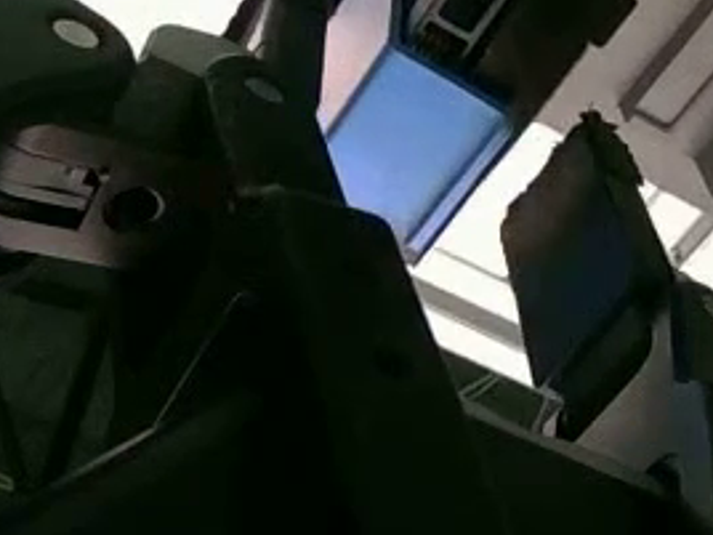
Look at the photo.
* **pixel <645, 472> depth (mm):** 100
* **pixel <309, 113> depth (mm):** 112
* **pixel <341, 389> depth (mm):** 76
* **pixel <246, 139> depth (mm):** 103
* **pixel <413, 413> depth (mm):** 77
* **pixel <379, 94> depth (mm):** 145
